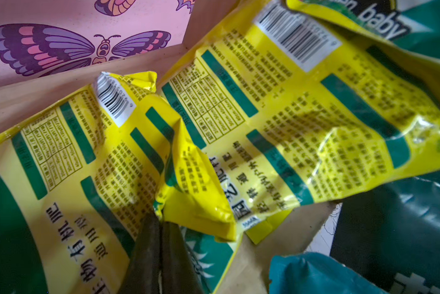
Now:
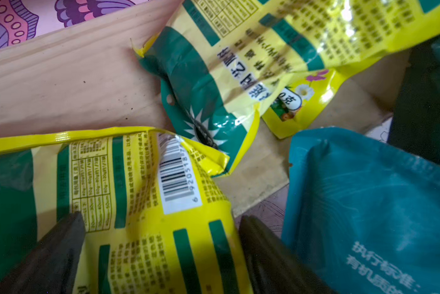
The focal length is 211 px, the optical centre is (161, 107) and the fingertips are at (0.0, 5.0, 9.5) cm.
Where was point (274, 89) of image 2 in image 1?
[265, 219]
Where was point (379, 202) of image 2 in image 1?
out of view
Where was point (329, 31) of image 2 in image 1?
[319, 171]
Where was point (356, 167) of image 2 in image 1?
[333, 293]
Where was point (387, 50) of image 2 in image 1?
[363, 191]
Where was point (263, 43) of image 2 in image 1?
[256, 169]
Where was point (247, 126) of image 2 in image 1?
[234, 247]
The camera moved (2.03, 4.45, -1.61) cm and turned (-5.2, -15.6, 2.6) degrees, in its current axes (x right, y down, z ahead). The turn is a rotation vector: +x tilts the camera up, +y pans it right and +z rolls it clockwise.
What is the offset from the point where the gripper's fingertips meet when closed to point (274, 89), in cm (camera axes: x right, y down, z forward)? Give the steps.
Same point in image 1: (265, 219)
Lens distortion: small
Without the rotation = (265, 219) rotated by (5.2, 15.6, -2.6) degrees = (348, 208)
Disparity in y = 208 - 89 = 119 px
Pixels from centre = 208 - 107 = 101 px
Depth = (focal length * move down - pixels from centre * move ahead) / disparity = (211 * 4.45 - 101 * (-1.61)) / 119 = (938.95 - (-162.61)) / 119 = 1101.56 / 119 = 9.3 cm
Right of the camera = (x - centre x) * depth / focal length = (274 - 161) * 9.3 / 211 = 5.0 cm
Down from the camera = (y - centre y) * depth / focal length = (89 - 107) * 9.3 / 211 = -0.8 cm
Offset = (right, down, depth) - fingertips = (5.0, -0.8, 9.3) - (0.0, 5.0, 9.5) = (5.0, -5.8, -0.2) cm
If I closed now, would that point be between the fingertips? no
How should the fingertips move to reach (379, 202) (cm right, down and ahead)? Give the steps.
Same point in image 1: out of view, so can't triangulate
Estimated depth ~ 8.7 cm
Right of the camera ~ 9.1 cm
Down from the camera ~ 3.7 cm
Offset = (right, down, depth) - fingertips = (9.1, 3.7, 8.7) - (0.0, 5.0, 9.5) = (9.1, -1.3, -0.8) cm
If I closed now, would that point be between the fingertips? no
